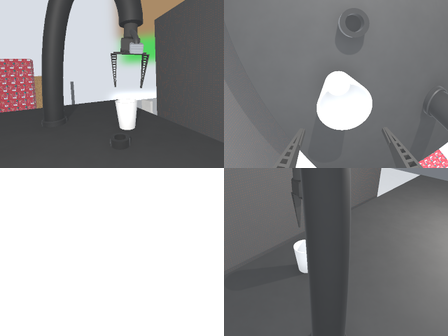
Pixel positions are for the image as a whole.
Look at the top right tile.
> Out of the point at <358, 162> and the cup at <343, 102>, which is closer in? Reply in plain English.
Comparing how far the point at <358, 162> and the cup at <343, 102> are from the camera, the nearer is the cup at <343, 102>.
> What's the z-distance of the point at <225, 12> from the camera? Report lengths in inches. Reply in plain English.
The camera sees the point at <225, 12> at a depth of 7 in.
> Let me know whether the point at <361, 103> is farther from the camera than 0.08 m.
yes
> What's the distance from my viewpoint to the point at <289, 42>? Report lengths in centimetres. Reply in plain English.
The point at <289, 42> sits 21 cm from the camera.
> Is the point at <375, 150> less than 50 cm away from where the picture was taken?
yes
